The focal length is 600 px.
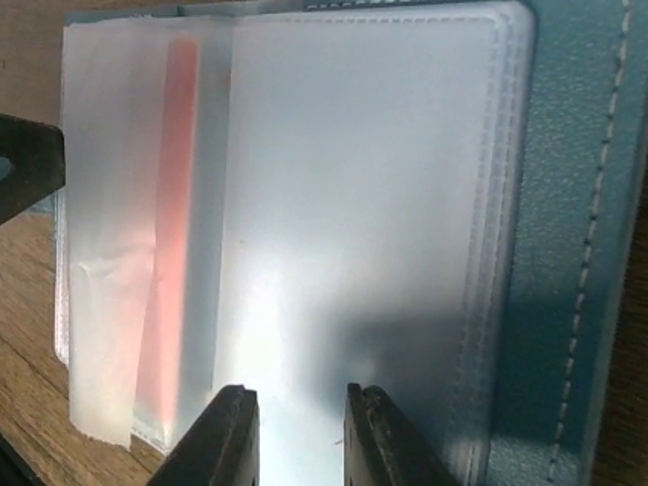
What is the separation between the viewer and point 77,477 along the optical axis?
19.7 cm

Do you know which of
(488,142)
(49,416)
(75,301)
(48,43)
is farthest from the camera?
(49,416)

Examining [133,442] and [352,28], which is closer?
[352,28]

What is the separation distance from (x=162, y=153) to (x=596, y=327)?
8.9 cm

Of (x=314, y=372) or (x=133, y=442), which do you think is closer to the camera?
(x=314, y=372)

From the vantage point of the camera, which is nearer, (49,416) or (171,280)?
(171,280)

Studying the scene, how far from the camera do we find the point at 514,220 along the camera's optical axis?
3.13 inches

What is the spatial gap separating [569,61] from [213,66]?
0.066 meters

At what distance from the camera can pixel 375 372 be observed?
9.8cm

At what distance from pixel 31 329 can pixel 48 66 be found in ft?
0.304

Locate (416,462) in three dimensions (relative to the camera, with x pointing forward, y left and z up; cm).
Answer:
(7.0, -1.0, -2.5)

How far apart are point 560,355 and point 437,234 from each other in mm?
22

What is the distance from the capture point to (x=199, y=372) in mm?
131

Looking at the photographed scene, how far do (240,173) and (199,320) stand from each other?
35 mm

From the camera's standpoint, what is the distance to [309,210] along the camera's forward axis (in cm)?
10.2

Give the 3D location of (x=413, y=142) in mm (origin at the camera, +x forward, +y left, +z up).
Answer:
(87, -13, 15)

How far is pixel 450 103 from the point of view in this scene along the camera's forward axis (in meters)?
0.082

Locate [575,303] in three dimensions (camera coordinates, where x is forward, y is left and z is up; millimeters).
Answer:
(76, -31, -7)

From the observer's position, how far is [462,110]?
81 mm

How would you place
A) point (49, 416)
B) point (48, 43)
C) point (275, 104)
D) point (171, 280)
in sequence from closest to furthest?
point (275, 104) → point (171, 280) → point (48, 43) → point (49, 416)

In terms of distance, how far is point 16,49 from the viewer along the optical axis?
19.6cm

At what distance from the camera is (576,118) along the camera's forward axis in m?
0.073

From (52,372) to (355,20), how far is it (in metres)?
0.168
